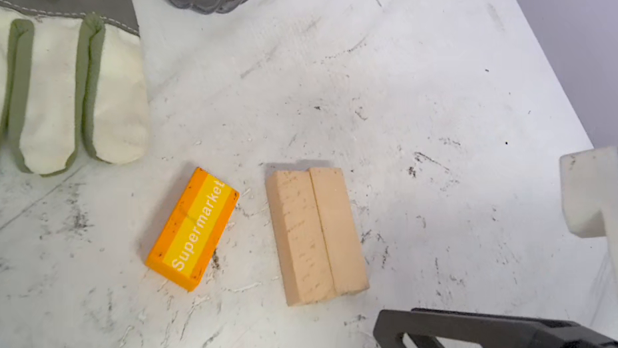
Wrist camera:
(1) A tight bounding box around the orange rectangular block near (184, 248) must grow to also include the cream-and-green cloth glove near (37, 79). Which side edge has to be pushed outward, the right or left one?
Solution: left
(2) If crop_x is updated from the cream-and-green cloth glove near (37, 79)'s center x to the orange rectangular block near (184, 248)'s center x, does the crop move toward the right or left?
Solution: right
